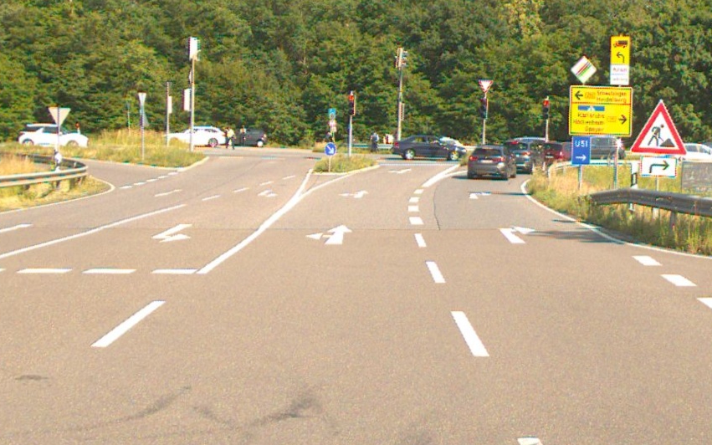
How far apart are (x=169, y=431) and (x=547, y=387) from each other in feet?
8.66

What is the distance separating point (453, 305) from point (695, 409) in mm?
5591

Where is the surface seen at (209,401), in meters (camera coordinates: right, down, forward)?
(-0.89, 1.05, 8.48)

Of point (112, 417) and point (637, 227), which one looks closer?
point (112, 417)

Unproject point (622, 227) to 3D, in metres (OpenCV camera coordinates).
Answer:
(5.11, 0.11, 25.63)

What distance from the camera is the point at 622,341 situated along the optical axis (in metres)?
11.0

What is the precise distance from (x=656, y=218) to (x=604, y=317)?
40.5ft

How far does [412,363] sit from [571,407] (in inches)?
75.3

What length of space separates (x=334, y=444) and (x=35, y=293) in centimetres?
827

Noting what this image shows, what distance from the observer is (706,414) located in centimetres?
789

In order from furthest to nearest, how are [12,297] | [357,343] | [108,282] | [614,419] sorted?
[108,282]
[12,297]
[357,343]
[614,419]

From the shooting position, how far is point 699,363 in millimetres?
9899

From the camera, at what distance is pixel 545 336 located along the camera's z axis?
11252mm

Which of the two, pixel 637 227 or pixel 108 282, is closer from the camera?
pixel 108 282

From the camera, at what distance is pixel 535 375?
9306 mm

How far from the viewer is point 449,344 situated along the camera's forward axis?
1092 cm

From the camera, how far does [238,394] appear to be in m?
8.62

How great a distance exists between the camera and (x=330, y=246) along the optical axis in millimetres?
21913

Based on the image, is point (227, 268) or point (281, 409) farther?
point (227, 268)

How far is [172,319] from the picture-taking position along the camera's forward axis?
12.4 meters

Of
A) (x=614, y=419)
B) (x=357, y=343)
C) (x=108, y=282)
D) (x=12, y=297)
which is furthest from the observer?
(x=108, y=282)

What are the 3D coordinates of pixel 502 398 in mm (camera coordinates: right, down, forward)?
(915, 1049, 8446)

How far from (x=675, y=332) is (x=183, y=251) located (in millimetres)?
10514
